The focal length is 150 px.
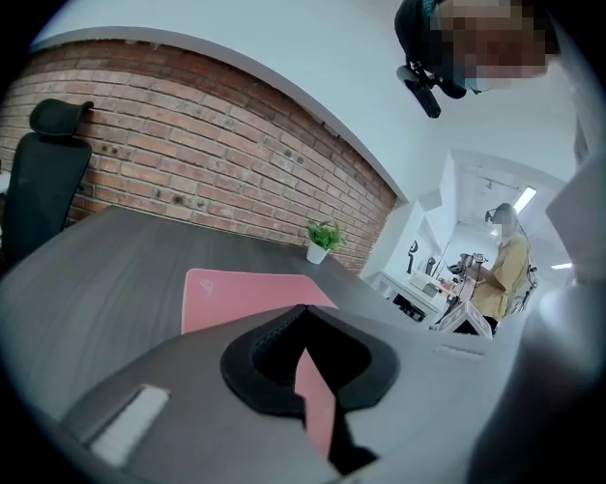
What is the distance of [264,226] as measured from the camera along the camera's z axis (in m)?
0.716

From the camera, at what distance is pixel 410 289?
0.939m

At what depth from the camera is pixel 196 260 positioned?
0.359 m

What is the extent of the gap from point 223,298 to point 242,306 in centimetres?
4.6

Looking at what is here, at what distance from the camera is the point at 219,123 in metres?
0.427

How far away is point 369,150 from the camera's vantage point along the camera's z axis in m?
0.667

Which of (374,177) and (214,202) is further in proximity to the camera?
(374,177)

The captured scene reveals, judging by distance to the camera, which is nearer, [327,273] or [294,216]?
[327,273]

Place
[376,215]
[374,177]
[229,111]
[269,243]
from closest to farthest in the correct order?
[229,111] < [269,243] < [374,177] < [376,215]

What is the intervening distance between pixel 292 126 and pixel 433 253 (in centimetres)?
424.2

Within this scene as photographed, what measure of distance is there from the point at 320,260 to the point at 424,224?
74.50 inches

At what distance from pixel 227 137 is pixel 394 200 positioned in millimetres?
1408

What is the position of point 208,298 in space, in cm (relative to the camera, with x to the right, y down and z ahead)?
(-20.0, 12.2, 26.7)

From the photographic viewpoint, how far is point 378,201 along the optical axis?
3.596 ft

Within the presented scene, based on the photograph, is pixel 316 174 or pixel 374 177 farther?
pixel 374 177

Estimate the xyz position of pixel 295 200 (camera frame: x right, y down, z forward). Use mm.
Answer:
(-41, -218, 740)

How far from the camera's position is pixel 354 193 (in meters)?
0.929

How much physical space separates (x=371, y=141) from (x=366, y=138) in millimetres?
46

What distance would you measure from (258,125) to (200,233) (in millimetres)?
510

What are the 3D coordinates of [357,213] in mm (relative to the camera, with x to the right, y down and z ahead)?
(400, -206, 1026)

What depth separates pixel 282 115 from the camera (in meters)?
0.522

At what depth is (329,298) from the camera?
0.469 metres

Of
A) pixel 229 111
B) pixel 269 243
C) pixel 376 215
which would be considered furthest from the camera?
pixel 376 215
